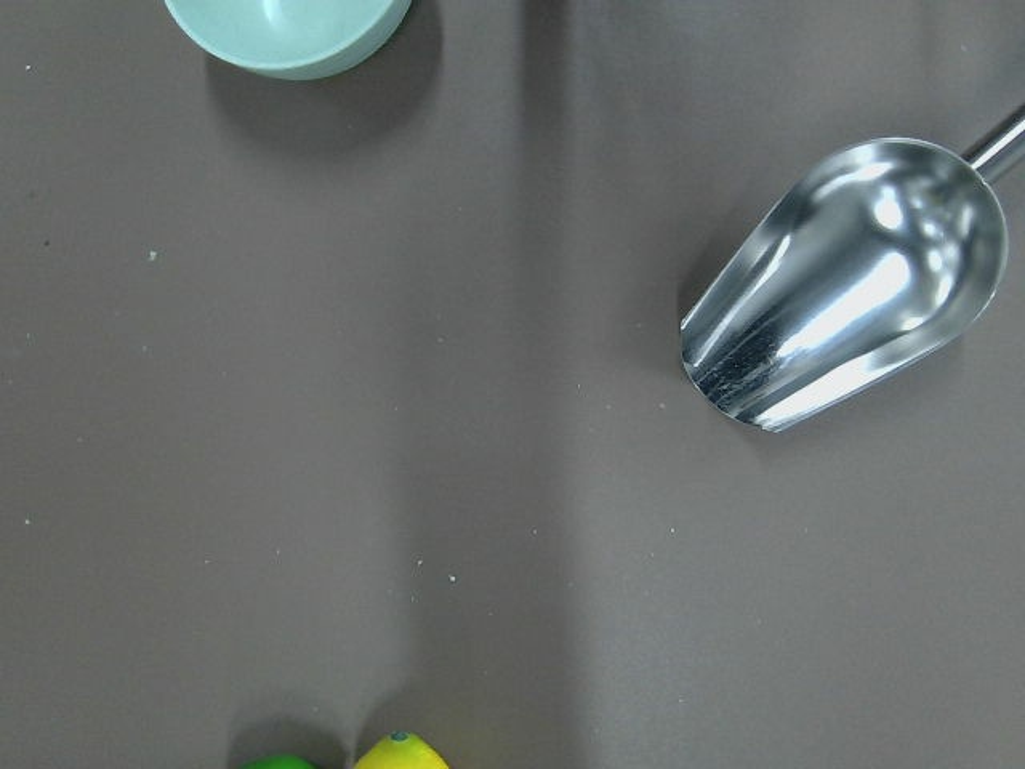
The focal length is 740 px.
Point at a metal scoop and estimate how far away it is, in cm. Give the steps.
Position in the image: (876, 260)
Edge pixels: (816, 167), (918, 358)
Apparent size = √((918 − 816)² + (358 − 167)²) = 217 px
True size ≈ 9.9 cm
Distance = focal length × true size / apparent size = 740 × 9.9 / 217 = 33.8 cm
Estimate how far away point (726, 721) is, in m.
0.374
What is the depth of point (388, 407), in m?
0.399
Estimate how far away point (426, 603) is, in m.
0.397
